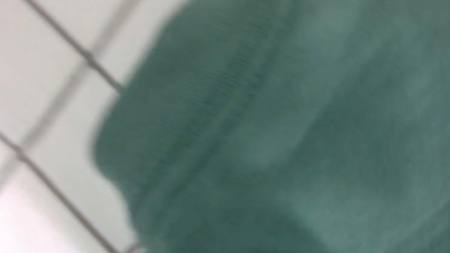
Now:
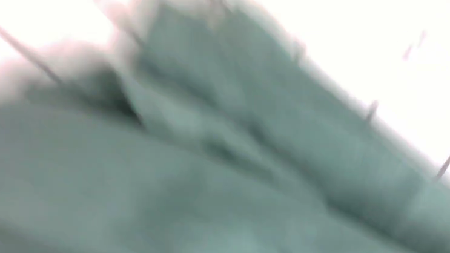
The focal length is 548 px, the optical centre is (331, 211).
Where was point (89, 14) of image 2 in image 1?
out of view
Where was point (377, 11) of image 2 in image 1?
out of view
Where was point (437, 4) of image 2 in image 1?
out of view
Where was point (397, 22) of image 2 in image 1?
out of view
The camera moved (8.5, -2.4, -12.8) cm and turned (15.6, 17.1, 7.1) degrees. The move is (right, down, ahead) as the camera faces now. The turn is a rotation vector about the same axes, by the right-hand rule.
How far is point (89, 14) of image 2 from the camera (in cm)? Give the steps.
Same point in image 1: out of view, so can't triangulate
Depth by eye: about 30.7 cm
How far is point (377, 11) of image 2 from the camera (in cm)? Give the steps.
Same point in image 1: out of view, so can't triangulate
Depth by eye: about 31.2 cm
